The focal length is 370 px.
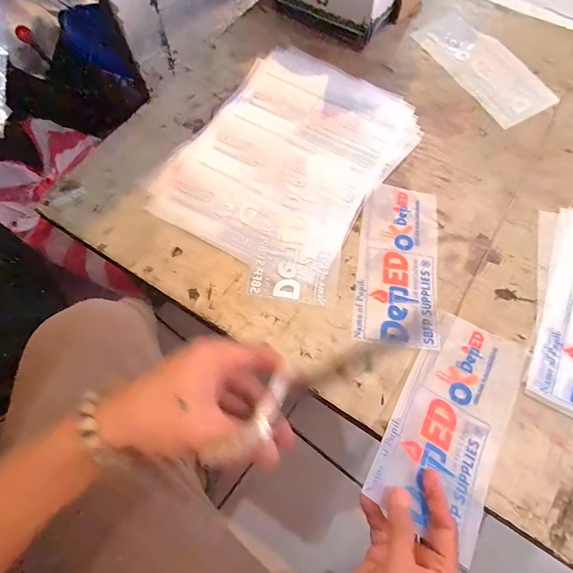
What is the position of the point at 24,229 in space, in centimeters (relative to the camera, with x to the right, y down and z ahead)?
(-51.3, -11.1, 73.0)

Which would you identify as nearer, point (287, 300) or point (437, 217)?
point (287, 300)

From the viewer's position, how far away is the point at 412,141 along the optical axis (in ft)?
1.857

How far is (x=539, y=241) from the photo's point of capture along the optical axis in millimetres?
496

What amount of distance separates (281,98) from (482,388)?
1.634ft

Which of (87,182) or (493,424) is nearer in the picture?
(493,424)

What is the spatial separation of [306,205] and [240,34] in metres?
0.376

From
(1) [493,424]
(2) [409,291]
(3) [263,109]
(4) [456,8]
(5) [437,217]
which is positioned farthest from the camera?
(4) [456,8]

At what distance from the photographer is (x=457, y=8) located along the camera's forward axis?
2.210 feet

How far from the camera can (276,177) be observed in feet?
1.741

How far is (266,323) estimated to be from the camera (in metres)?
0.443

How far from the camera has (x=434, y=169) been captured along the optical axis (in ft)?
1.806

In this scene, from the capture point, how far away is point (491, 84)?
0.601m

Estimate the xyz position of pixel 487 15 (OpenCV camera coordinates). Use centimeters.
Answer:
(35.6, -48.0, 66.1)

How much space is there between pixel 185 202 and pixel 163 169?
0.217 ft

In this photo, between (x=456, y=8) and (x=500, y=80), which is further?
(x=456, y=8)

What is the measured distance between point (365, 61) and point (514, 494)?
0.648m

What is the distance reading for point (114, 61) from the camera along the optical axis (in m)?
1.152

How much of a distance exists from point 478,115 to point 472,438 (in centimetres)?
47.5

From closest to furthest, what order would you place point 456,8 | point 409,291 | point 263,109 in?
point 409,291 → point 263,109 → point 456,8

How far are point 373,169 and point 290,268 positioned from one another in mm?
202

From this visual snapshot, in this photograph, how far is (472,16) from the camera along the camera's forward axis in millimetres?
666

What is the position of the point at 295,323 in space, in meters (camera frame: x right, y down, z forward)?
(0.011, 0.044, 0.447)
